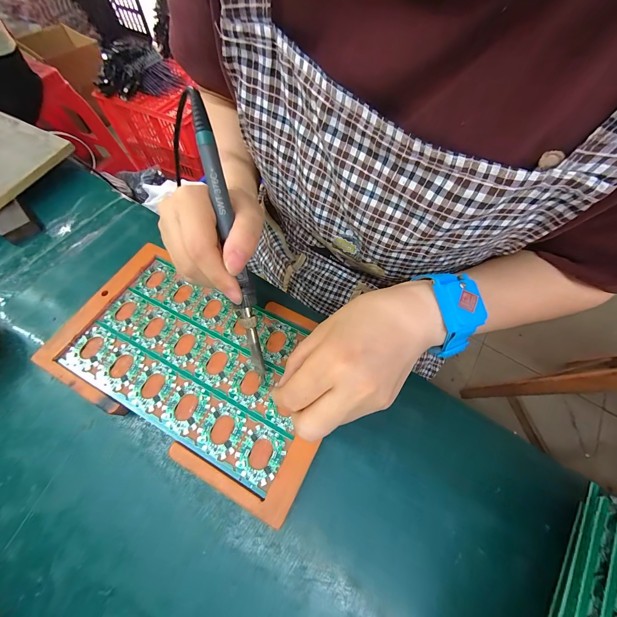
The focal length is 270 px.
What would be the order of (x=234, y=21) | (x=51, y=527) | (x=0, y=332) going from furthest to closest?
1. (x=0, y=332)
2. (x=51, y=527)
3. (x=234, y=21)

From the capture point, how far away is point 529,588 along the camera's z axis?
0.168 m

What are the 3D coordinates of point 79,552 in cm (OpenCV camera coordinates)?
(-15.2, 16.2, 17.8)

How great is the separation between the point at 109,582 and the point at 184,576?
0.048 metres

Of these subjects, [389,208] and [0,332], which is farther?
[0,332]

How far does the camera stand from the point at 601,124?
0.115 m

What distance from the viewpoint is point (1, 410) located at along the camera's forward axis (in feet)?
0.711

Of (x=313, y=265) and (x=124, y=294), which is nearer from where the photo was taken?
(x=124, y=294)

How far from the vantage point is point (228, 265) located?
0.567 feet

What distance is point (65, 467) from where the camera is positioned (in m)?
0.200

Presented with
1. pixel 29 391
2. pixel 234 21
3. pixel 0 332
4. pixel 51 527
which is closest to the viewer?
pixel 234 21

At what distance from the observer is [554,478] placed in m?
0.195

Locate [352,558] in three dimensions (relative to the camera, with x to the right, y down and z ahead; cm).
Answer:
(3.0, 16.8, 17.9)

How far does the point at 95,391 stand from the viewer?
20.8 centimetres

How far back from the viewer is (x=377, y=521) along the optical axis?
19.0cm

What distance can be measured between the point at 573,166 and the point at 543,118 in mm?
29

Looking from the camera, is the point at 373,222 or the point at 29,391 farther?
the point at 29,391

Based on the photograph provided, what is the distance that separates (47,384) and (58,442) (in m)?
0.050

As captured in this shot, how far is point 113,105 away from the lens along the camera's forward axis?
104.9 cm

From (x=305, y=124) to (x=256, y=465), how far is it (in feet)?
0.794

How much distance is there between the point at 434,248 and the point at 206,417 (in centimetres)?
21.2

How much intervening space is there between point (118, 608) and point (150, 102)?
1366 millimetres

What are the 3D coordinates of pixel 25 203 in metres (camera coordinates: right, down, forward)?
(-0.323, -0.120, 0.306)
